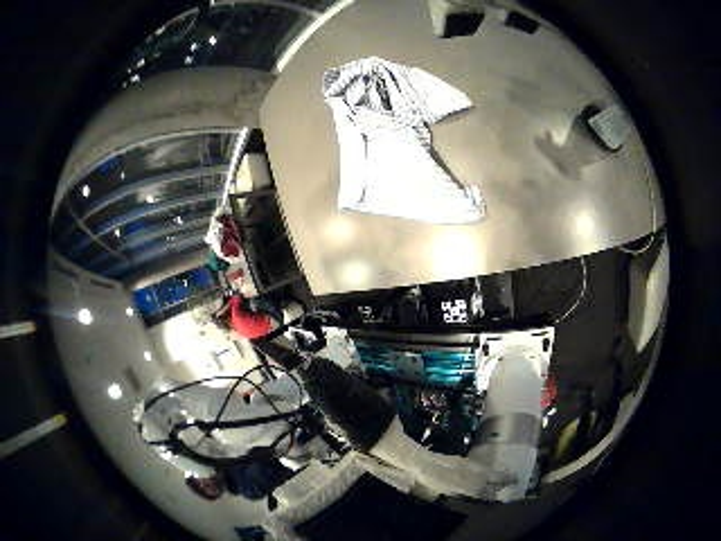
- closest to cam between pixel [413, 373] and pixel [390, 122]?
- Pixel [390, 122], I think.
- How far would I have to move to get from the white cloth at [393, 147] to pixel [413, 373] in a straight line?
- Somewhere around 0.495m.
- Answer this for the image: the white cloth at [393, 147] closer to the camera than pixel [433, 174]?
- No.
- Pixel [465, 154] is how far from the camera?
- It's about 0.231m away.
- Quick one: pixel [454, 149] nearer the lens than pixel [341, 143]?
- Yes.
